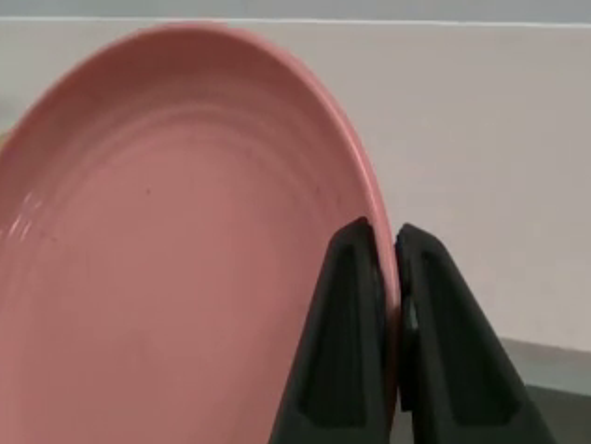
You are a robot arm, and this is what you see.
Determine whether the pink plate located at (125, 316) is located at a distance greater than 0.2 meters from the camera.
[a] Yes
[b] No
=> b
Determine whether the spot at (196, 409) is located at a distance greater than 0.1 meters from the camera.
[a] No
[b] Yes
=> b
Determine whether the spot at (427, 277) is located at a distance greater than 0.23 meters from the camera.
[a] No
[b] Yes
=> a
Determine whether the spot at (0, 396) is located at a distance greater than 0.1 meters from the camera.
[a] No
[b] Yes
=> b
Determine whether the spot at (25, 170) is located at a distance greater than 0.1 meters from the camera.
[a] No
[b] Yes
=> b
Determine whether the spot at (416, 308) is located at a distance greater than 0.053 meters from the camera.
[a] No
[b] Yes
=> b
